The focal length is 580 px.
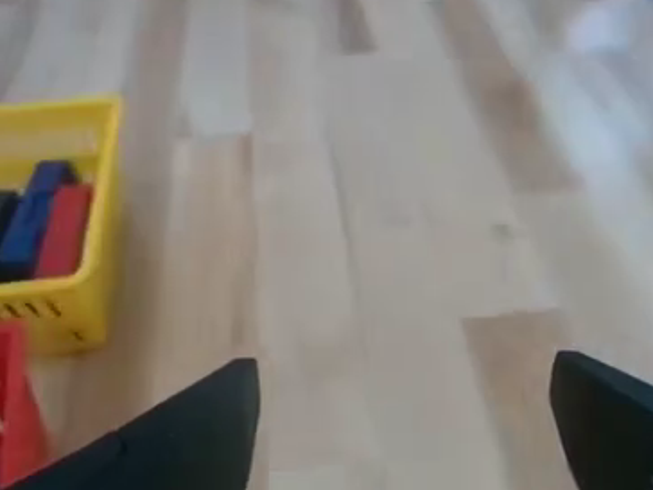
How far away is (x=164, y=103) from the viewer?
375 millimetres

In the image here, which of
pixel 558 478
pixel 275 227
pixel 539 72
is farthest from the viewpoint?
pixel 539 72

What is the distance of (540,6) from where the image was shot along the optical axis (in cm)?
45.2

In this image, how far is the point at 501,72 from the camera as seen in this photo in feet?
1.28

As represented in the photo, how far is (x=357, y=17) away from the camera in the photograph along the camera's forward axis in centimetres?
44.6

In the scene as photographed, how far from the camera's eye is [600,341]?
0.24 m

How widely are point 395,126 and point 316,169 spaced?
0.200ft

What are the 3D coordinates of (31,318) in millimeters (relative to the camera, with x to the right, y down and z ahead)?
(-109, 28, 220)

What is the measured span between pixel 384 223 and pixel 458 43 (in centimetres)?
19.0

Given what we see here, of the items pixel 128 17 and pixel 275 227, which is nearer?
pixel 275 227

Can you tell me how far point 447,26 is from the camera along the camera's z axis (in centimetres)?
43.3

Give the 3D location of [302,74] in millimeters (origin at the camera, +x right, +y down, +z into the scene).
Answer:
(-16, -113, 394)

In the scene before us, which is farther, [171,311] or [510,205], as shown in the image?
[510,205]

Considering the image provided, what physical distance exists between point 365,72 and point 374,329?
20.7cm

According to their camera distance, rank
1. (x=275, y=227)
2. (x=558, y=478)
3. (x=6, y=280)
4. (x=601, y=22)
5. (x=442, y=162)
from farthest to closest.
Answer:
(x=601, y=22) > (x=442, y=162) > (x=275, y=227) > (x=6, y=280) > (x=558, y=478)

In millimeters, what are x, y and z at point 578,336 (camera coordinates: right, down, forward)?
(111, 40, 247)

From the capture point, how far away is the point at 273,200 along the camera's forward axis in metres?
0.31

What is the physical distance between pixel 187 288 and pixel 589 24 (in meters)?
0.36

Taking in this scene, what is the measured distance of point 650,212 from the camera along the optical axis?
0.30 m

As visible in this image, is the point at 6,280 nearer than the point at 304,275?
Yes

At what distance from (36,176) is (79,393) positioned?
10.2 cm

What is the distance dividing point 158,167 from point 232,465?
0.27m

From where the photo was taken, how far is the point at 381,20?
441mm
